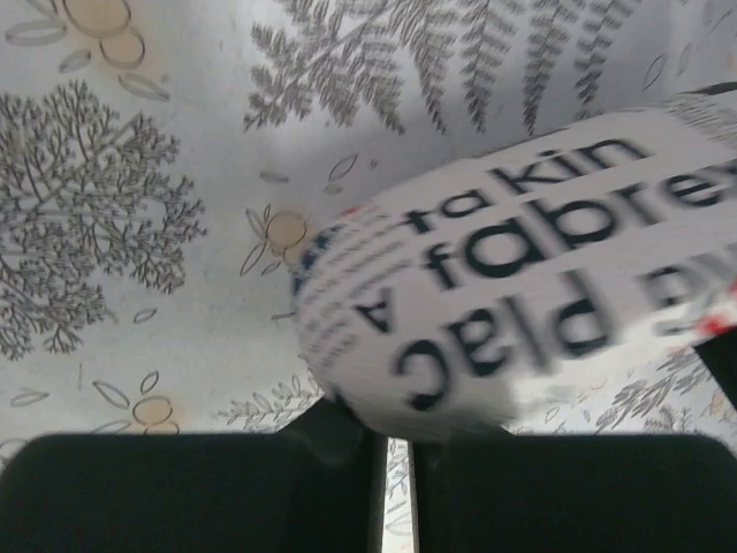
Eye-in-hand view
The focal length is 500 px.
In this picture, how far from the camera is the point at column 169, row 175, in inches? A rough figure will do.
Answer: The distance from the camera to the point at column 169, row 175 is 5in.
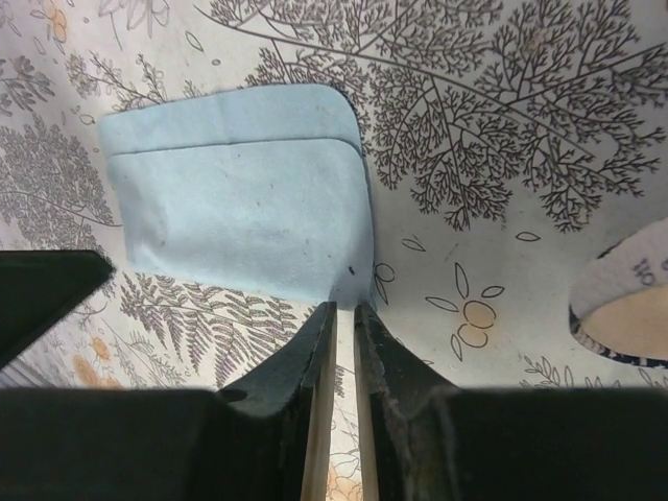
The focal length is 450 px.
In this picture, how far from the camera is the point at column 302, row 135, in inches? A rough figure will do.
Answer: The distance from the camera to the point at column 302, row 135 is 6in.
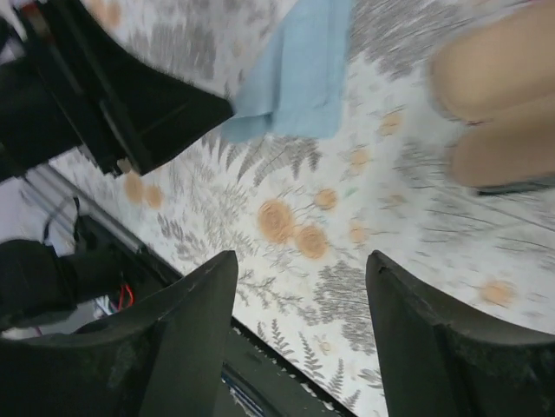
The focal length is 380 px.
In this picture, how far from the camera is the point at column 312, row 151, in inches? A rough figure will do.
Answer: The distance from the camera to the point at column 312, row 151 is 12in.
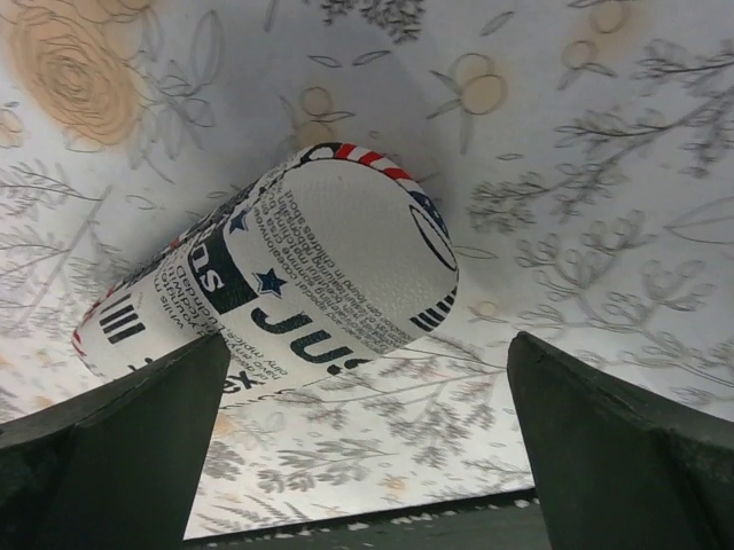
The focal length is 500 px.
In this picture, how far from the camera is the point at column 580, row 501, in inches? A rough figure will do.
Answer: The distance from the camera to the point at column 580, row 501 is 4in.
